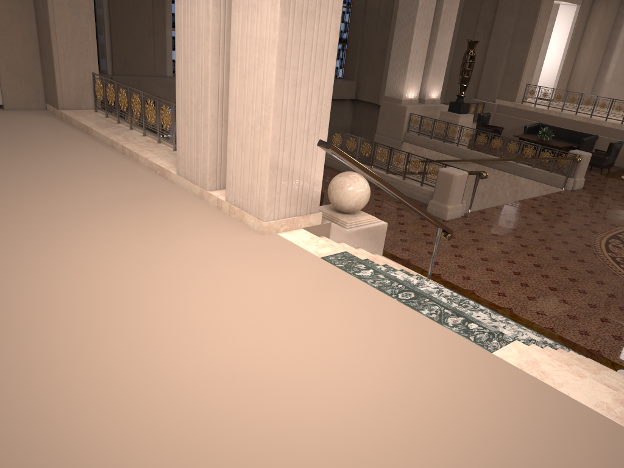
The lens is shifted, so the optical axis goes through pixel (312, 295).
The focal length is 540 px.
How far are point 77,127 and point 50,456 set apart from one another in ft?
23.6

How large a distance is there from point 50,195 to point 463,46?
1709cm

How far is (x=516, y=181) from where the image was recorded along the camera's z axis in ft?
42.9

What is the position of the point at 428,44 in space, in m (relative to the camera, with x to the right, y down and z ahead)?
(3.22, -6.97, 14.87)

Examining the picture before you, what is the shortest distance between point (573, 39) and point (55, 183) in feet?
66.5

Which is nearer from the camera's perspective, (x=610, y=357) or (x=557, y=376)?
(x=557, y=376)

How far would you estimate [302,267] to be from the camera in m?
4.63

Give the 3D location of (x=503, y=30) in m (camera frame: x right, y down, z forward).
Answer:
(6.17, -8.54, 17.27)

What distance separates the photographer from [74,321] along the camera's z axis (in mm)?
3496

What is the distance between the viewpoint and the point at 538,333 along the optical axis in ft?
18.8

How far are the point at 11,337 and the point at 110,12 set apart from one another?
15339 millimetres

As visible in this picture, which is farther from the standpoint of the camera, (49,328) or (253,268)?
(253,268)

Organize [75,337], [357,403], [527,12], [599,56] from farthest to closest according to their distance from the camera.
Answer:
[599,56]
[527,12]
[75,337]
[357,403]

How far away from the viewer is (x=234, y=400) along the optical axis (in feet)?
9.73

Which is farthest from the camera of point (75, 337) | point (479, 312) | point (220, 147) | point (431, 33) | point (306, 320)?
point (431, 33)

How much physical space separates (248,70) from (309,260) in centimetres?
180

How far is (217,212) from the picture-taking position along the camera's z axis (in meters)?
5.63

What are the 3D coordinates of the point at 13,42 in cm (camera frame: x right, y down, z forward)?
(-481, -408, 865)

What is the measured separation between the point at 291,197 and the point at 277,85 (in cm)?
106

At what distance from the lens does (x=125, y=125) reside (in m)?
8.31

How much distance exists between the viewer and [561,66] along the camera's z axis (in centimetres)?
2007

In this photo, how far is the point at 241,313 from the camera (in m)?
3.81
